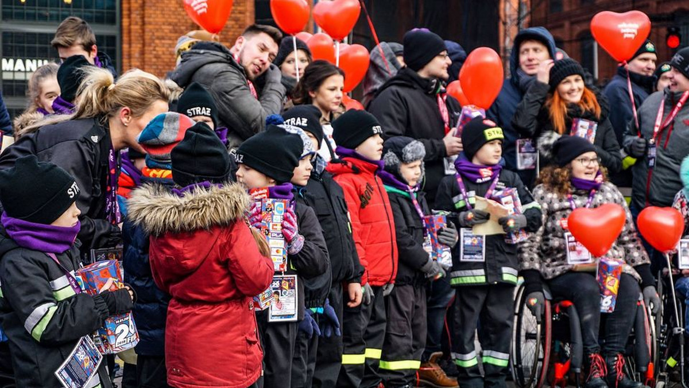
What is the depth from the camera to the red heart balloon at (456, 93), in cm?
919.5
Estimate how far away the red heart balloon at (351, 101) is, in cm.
860.2
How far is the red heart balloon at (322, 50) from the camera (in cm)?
925.0
